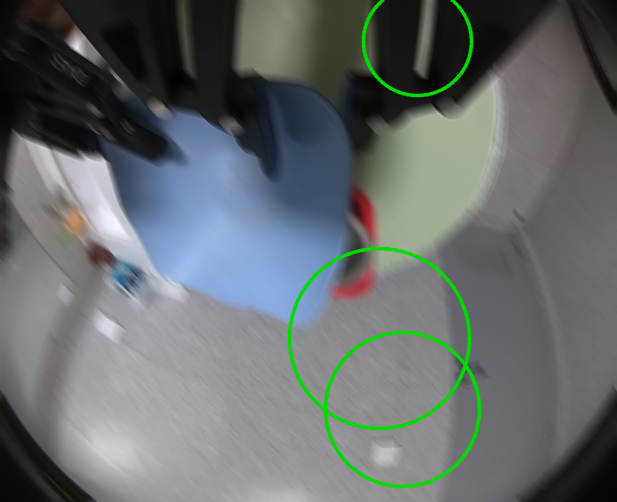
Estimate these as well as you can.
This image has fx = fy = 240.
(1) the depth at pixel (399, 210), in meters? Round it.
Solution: 0.37
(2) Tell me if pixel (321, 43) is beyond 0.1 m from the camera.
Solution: yes
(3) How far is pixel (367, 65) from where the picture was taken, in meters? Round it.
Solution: 0.23
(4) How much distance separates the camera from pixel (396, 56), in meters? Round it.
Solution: 0.05
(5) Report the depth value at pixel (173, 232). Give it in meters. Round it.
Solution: 0.24
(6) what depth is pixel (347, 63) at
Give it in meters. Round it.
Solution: 0.23
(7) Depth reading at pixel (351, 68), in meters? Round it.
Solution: 0.23
